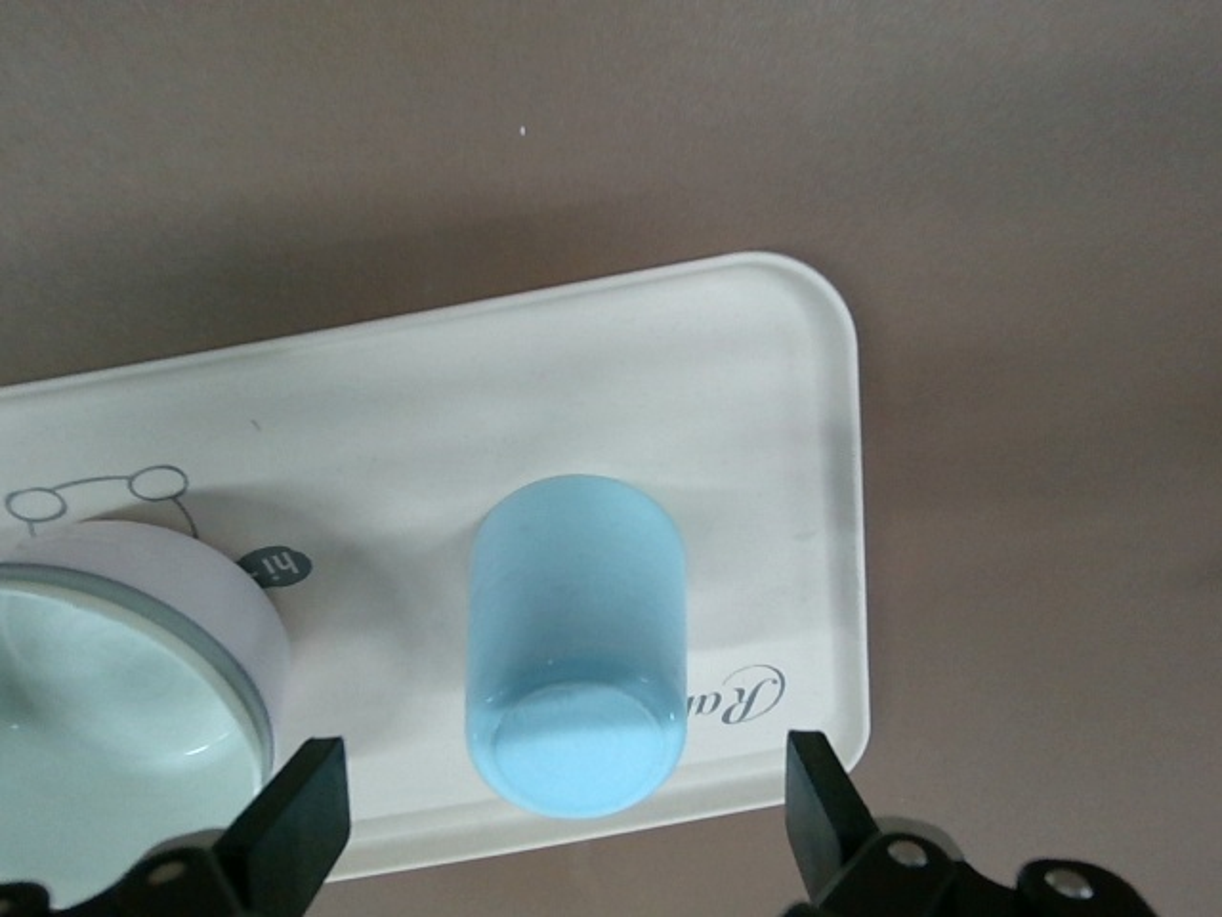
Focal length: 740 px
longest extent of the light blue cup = 10.2 cm
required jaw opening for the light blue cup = 5.9 cm
